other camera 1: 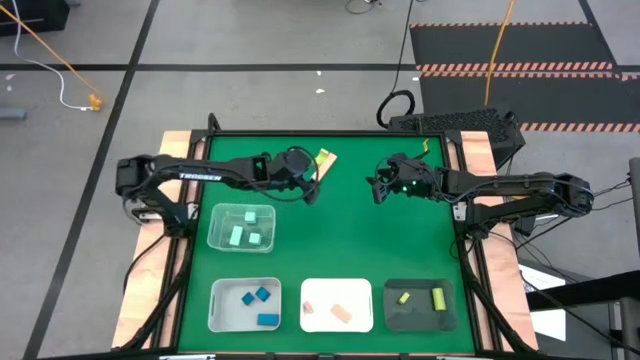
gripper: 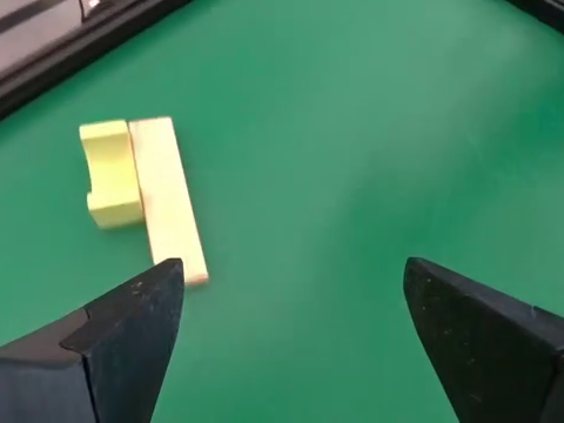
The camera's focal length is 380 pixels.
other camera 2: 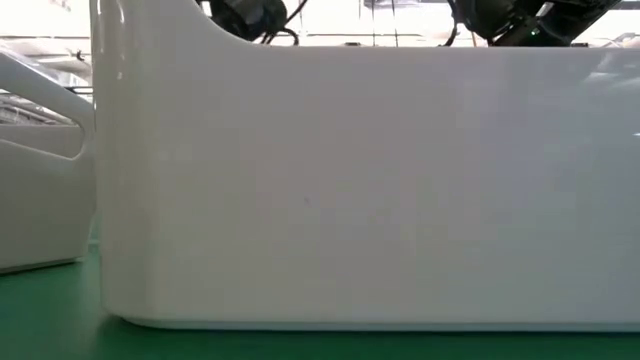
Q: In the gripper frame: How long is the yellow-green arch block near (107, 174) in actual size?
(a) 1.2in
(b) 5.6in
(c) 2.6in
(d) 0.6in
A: (c)
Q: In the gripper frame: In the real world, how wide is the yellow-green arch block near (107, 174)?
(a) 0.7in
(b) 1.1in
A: (b)
